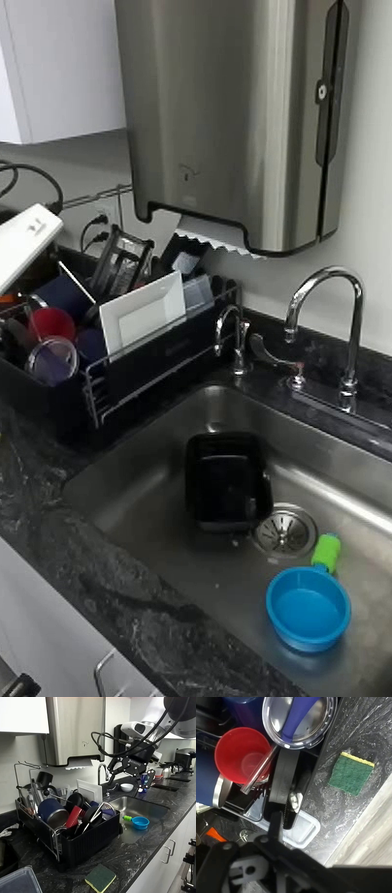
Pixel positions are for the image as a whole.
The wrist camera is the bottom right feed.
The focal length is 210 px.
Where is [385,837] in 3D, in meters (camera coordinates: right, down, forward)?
(0.754, 0.351, 1.684)

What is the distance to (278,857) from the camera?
0.309 ft

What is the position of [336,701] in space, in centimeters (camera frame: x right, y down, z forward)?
(4.7, -10.3, 22.6)

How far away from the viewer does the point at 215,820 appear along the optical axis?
73.8 centimetres

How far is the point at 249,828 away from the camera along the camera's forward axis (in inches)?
29.19

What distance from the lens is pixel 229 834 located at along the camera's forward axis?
823 mm

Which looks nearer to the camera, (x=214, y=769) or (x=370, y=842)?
(x=214, y=769)

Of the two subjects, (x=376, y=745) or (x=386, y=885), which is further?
(x=376, y=745)

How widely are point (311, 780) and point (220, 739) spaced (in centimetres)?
14.0

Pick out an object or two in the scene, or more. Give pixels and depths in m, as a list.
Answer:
- red cup (240, 752): 0.346 m

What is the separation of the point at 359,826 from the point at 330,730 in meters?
1.585

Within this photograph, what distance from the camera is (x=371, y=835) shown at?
1724mm

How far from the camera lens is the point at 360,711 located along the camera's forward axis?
0.361 meters

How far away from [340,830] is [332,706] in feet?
1.290

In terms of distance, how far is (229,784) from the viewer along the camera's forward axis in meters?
0.383

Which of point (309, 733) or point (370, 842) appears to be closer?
point (309, 733)

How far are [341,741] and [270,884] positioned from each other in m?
0.348

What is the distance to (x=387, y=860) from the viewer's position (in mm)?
1833
